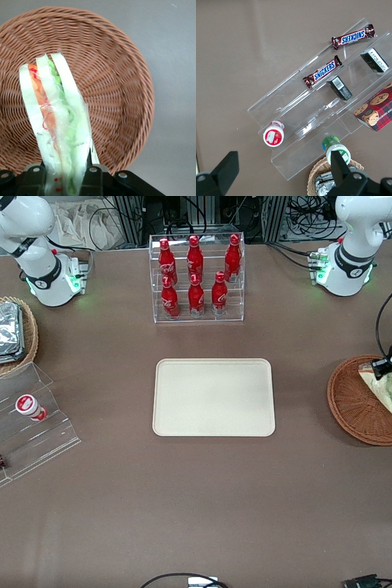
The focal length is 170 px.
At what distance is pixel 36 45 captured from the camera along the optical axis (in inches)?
11.32

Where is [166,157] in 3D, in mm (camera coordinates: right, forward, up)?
(132, 346, -116)

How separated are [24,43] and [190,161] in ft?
1.23

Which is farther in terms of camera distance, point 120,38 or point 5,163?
point 5,163

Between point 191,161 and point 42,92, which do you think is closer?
point 42,92

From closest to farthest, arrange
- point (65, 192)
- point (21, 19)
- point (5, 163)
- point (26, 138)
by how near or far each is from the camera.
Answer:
point (65, 192)
point (21, 19)
point (5, 163)
point (26, 138)

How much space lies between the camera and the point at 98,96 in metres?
0.30

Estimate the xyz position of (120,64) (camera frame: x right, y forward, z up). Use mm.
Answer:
(36, 284, 53)

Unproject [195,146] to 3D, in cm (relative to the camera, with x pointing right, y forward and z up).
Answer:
(18.5, 34.7, -9.2)

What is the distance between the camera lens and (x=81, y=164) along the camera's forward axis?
0.406ft

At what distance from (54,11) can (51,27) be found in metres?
0.03

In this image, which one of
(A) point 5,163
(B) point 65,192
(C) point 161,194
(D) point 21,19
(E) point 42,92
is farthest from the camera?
(A) point 5,163

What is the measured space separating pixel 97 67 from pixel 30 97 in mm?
171

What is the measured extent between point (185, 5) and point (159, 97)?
16.2 cm

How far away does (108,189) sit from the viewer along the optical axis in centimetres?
10.6

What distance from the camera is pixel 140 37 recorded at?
31.2cm

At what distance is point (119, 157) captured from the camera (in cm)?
29.0

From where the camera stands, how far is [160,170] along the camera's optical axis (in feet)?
1.15

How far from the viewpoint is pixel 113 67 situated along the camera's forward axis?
0.30 metres

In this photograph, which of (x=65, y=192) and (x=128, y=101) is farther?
(x=128, y=101)

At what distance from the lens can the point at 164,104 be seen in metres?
0.33

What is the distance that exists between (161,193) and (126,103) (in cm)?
21.7

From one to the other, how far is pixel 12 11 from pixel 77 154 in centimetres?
28.6
